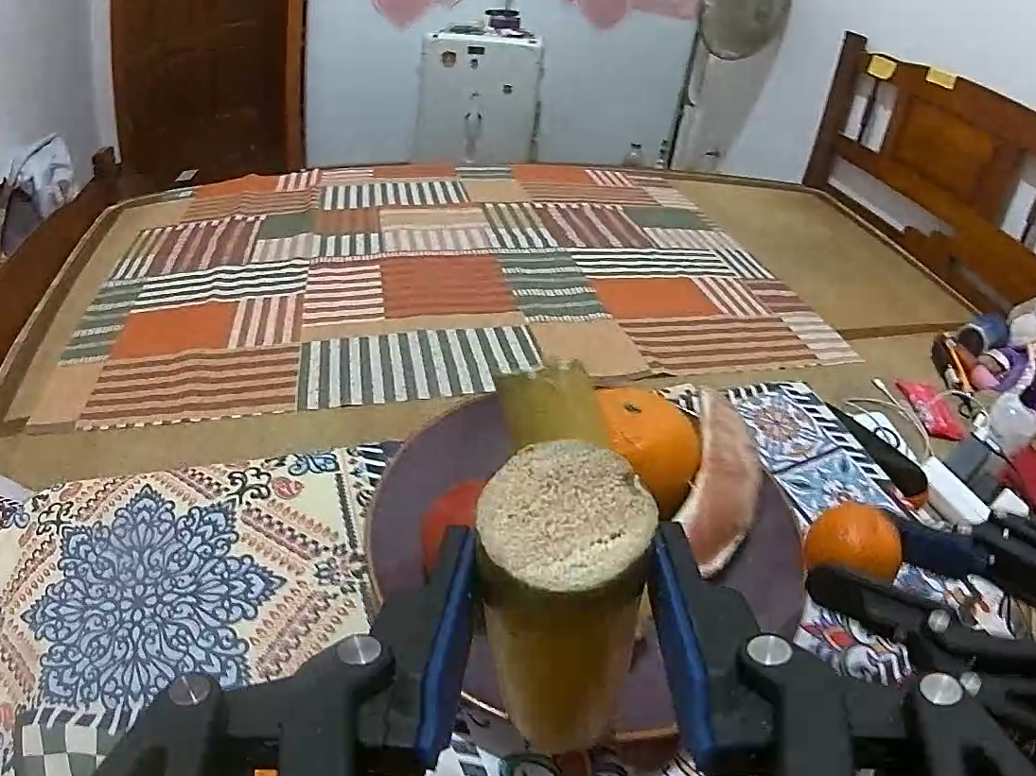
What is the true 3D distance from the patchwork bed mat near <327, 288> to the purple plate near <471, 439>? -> Just about 580 mm.
